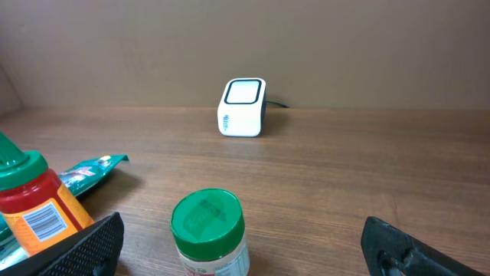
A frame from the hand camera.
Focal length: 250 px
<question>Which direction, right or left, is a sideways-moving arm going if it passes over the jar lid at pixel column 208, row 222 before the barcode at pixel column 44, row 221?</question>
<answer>left</answer>
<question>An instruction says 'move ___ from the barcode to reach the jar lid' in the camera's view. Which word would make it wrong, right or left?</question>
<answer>left</answer>
